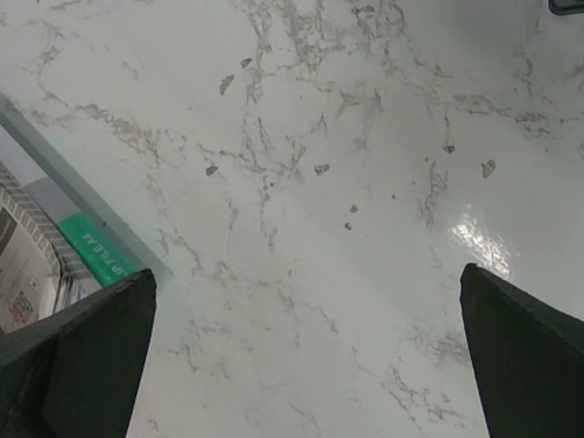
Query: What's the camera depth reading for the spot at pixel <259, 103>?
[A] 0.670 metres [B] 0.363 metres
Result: B
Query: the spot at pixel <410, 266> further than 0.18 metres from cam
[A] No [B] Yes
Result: B
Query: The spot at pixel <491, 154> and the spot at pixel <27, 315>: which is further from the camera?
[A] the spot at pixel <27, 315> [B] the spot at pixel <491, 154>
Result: A
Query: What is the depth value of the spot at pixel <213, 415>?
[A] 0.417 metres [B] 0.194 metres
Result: A
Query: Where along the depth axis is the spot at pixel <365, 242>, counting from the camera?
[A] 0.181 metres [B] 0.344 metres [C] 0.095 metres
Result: B
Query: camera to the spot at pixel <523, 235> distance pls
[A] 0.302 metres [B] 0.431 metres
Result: A
